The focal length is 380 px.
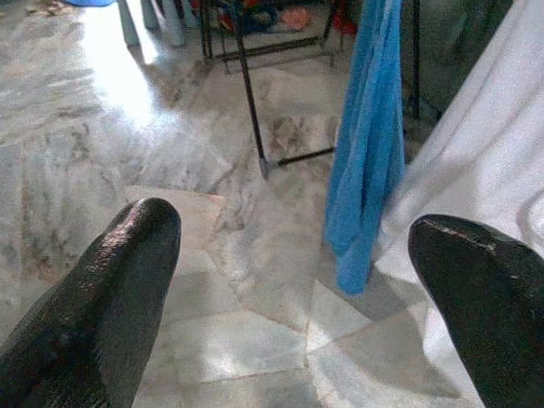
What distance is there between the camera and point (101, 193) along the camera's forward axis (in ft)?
3.915

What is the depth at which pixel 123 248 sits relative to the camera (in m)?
0.074

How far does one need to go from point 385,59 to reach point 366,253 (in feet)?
1.218

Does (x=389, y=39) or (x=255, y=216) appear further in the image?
(x=255, y=216)

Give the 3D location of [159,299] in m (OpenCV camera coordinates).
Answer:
(-0.027, 0.023, 0.092)

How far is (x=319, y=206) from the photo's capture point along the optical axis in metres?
1.105

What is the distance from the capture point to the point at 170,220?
0.095 meters

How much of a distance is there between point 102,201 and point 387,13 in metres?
0.966

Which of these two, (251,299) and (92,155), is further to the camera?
(92,155)

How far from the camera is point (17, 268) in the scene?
3.312ft

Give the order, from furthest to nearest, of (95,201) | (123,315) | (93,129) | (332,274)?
(93,129) > (95,201) > (332,274) > (123,315)

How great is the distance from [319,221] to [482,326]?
39.31 inches

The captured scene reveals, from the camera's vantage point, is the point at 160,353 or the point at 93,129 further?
the point at 93,129

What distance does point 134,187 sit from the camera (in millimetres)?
1202

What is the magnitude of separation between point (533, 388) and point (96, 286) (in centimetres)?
7.5

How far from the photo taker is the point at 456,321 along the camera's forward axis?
83 millimetres

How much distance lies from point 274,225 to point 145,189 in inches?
17.17

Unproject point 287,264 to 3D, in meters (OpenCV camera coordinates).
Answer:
(0.040, 0.155, 0.979)

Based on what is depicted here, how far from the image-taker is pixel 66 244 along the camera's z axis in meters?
1.057

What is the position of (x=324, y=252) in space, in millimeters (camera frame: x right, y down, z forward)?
(138, 129, 994)

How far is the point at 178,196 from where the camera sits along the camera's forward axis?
116.4cm

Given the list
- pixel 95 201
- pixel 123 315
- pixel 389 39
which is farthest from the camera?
pixel 95 201

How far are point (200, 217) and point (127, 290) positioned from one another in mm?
1045
